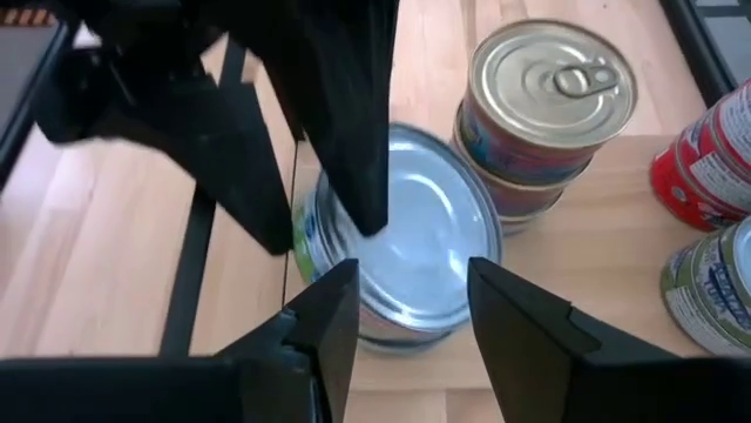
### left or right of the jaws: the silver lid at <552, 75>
Right, no doubt.

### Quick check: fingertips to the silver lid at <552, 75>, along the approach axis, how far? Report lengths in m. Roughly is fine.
0.11 m forward.

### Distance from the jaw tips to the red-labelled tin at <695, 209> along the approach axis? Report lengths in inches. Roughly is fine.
About 6 in along the axis.

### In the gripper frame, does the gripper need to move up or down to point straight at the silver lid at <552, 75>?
In the gripper's frame, pointing straight at the silver lid at <552, 75> requires the gripper to move up.

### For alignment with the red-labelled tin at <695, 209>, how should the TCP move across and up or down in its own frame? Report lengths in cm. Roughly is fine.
Move the gripper 22 cm to the right and 4 cm down.

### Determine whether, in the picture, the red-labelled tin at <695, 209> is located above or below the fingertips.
In the picture, the red-labelled tin at <695, 209> is above the fingertips.

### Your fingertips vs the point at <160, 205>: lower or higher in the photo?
In the photo, the fingertips appear lower than the point at <160, 205>.

